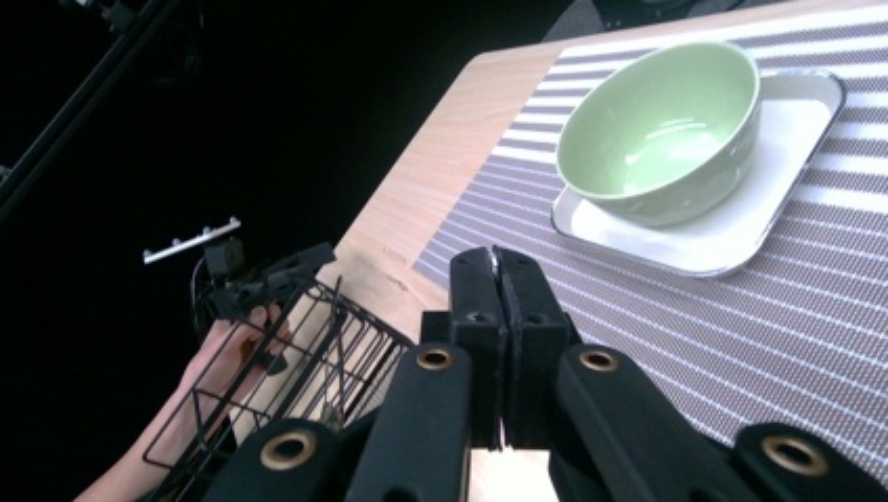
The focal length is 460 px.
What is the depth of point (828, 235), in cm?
23.9
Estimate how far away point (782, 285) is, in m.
0.24
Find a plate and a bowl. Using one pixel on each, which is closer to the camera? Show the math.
Plate: pixel (700, 247), depth ~ 27.8 cm
Bowl: pixel (658, 134), depth ~ 32.6 cm
Depths: 27.8 < 32.6
Answer: plate
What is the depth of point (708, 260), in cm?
27.1
